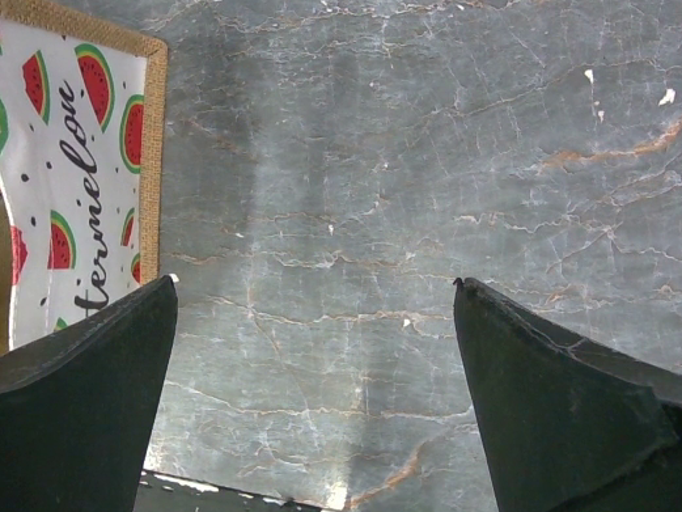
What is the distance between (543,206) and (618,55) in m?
0.095

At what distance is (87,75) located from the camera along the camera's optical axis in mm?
242

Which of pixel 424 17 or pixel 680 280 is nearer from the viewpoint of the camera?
pixel 424 17

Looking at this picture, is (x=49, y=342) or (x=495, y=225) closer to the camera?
(x=49, y=342)

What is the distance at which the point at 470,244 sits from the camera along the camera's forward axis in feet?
1.070

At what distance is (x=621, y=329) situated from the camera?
13.21 inches

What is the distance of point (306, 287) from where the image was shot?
0.337 meters

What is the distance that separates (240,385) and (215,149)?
0.529 ft

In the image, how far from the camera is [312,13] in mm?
298

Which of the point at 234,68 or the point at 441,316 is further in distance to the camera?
the point at 441,316

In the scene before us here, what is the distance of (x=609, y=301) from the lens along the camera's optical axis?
1.088 feet

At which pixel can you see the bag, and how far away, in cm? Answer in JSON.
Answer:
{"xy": [100, 170], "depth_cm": 25.8}

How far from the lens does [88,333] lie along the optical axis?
0.100 meters

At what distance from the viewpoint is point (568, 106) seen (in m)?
0.305

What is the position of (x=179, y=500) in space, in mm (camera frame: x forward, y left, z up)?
(378, 119, -181)

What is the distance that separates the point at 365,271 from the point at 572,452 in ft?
0.826

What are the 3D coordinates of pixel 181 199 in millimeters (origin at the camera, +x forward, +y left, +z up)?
(326, 104, 37)
